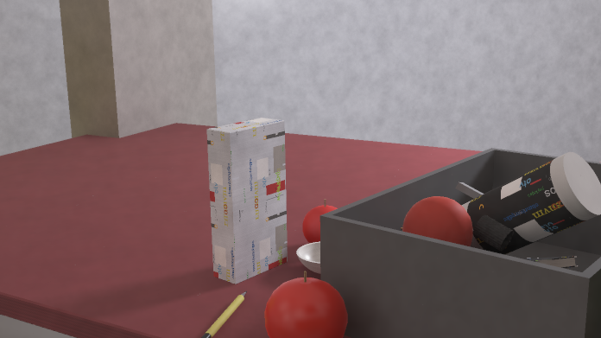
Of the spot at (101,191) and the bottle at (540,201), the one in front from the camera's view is the bottle at (540,201).
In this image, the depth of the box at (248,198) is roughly 858 mm.
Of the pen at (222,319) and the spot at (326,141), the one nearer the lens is the pen at (222,319).
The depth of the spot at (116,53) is 1687 mm.
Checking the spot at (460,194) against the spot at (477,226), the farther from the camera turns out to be the spot at (460,194).
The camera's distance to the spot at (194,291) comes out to 845 mm.
